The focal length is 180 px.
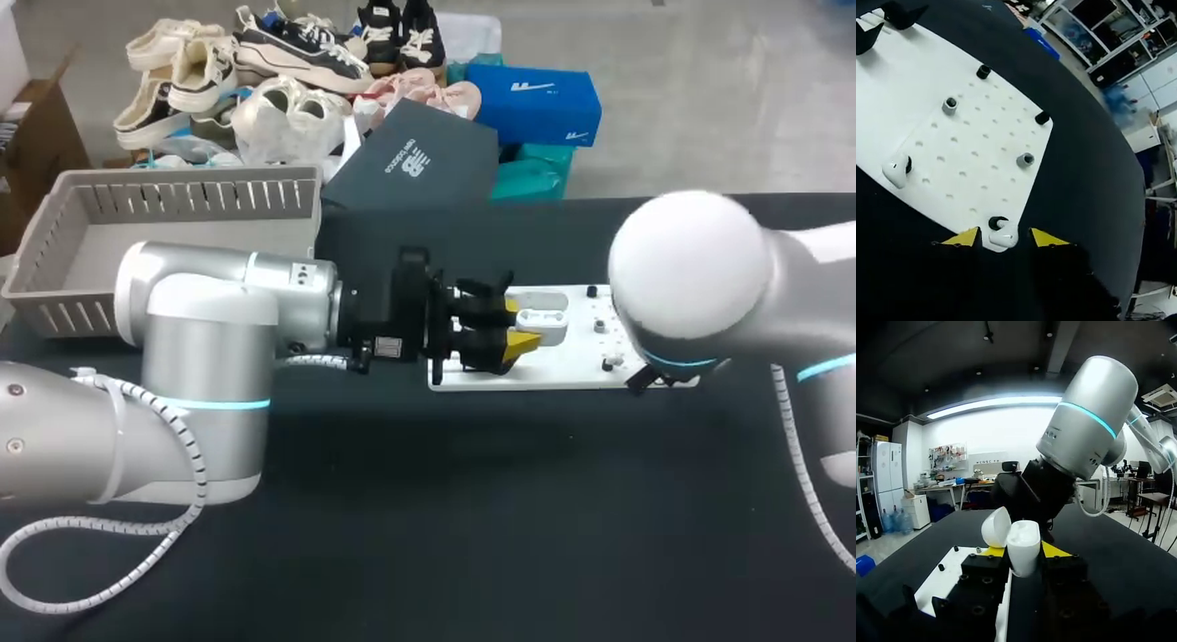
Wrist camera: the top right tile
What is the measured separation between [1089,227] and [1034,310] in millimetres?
124

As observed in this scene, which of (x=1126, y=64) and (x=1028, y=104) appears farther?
(x=1126, y=64)

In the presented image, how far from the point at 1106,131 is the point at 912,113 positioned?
336mm

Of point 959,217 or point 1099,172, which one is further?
point 1099,172

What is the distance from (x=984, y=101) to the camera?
0.159 metres

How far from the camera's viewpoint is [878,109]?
0.328 feet

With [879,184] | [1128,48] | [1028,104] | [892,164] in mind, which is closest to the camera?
[892,164]

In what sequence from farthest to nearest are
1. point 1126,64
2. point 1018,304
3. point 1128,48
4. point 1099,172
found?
point 1126,64 > point 1128,48 > point 1099,172 > point 1018,304

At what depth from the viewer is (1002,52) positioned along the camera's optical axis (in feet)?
0.710

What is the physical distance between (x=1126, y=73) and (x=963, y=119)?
3164mm

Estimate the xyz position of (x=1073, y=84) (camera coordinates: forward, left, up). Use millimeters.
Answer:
(306, -113, 147)

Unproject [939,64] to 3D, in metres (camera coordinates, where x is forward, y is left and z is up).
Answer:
(0.142, 0.074, 0.095)

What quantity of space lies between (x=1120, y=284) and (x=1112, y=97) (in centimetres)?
290.4

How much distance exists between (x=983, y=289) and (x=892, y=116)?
154 mm

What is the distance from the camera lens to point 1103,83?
2563 millimetres

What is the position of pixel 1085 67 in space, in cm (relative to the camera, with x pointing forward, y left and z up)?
(260.4, -121.3, 160.9)

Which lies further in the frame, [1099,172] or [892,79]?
[1099,172]

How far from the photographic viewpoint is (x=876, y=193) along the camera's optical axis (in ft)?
0.303

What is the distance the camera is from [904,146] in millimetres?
107

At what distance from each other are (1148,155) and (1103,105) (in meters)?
1.138

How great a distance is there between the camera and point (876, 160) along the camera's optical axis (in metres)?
0.093

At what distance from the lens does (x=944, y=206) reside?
0.112 m

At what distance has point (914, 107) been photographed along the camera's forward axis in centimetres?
11.8
